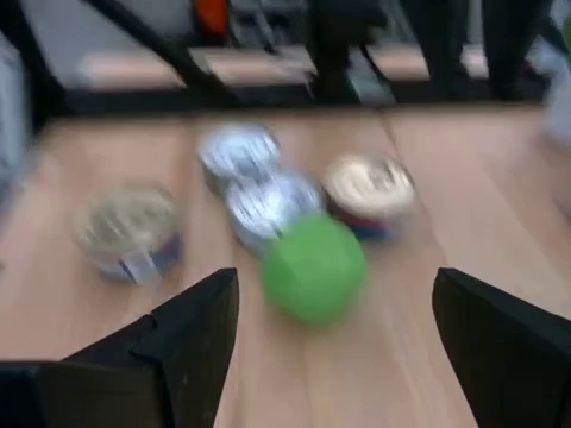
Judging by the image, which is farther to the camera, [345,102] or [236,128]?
[345,102]

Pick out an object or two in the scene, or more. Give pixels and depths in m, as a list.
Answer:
- apple (314, 270): 0.265 m

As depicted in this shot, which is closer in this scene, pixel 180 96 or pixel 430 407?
pixel 430 407

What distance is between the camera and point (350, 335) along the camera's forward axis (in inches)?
11.70

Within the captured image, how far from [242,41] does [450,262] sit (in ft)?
6.816

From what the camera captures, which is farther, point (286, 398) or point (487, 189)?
point (487, 189)

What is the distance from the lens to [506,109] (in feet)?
1.752

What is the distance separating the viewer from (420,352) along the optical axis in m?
0.287

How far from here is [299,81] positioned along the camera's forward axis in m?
0.547

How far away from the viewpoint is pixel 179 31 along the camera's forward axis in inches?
95.82

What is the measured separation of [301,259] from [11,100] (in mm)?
373

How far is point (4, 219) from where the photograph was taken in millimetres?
380

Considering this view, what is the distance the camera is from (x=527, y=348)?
6.6 centimetres

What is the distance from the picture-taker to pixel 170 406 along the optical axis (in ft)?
0.210

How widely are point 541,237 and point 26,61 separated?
1.889ft

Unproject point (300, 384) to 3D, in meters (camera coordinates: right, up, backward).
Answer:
(0.011, -0.121, -0.271)

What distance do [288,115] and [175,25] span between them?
228.5 cm

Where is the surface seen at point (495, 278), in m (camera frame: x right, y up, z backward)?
(0.186, -0.057, -0.334)
